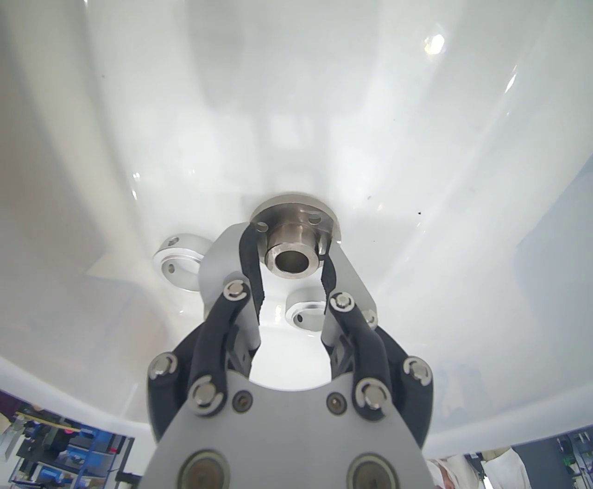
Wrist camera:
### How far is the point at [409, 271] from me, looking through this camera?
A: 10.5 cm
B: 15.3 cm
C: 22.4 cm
B: 15.3 cm

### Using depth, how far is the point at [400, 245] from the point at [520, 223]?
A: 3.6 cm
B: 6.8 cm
B: 6.8 cm

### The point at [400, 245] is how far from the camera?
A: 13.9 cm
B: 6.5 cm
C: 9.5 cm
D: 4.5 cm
A: 13.9 cm

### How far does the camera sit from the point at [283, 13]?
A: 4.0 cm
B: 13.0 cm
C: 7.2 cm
C: 7.2 cm

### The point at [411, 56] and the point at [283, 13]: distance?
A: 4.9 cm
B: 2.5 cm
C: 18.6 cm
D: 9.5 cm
A: 4.9 cm

